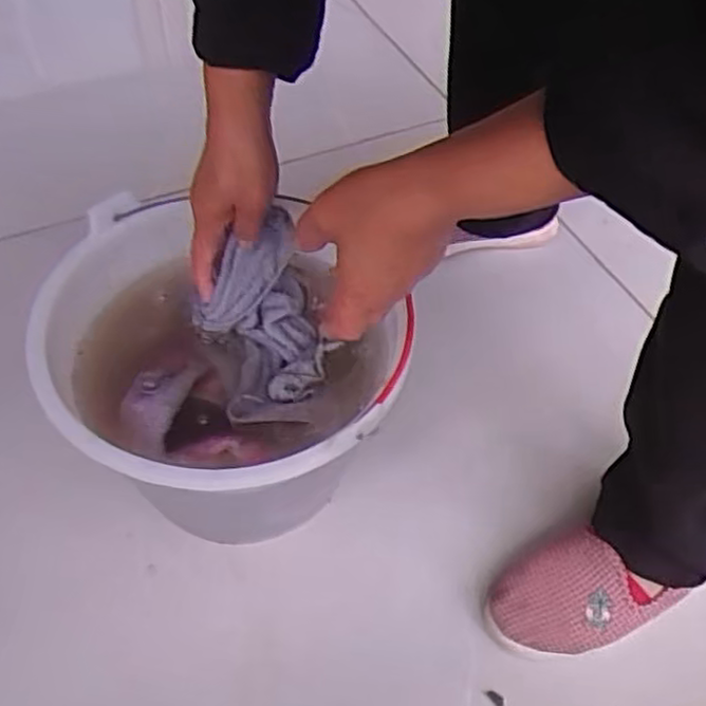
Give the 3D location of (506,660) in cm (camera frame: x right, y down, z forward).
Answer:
(12.8, 25.6, 63.0)

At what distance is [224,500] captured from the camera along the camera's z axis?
0.641 meters

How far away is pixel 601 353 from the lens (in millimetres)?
852

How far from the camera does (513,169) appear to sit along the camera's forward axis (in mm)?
375

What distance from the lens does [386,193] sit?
40.9cm

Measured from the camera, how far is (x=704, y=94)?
12.25 inches

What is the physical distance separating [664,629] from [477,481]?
0.203 meters

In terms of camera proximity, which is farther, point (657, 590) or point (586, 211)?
point (586, 211)

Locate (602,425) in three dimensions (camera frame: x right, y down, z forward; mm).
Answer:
(266, 77, 804)

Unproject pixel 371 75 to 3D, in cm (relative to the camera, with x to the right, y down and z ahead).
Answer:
(2.7, -40.3, 110.0)

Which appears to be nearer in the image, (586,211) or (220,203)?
(220,203)

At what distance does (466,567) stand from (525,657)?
91 millimetres

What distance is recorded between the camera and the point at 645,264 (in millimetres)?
900

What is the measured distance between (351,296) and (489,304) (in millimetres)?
447

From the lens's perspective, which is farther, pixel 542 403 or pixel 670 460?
pixel 542 403

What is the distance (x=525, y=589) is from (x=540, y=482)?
136 millimetres

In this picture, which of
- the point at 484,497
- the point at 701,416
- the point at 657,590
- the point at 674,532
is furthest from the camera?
the point at 484,497

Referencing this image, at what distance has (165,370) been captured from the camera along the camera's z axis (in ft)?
2.030

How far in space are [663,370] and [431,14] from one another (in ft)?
2.569

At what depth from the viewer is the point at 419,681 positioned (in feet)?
2.068

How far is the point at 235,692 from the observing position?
2.059 feet

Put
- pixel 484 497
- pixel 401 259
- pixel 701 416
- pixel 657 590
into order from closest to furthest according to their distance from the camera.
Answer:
pixel 401 259 < pixel 701 416 < pixel 657 590 < pixel 484 497

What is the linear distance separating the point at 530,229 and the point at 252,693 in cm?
57.5
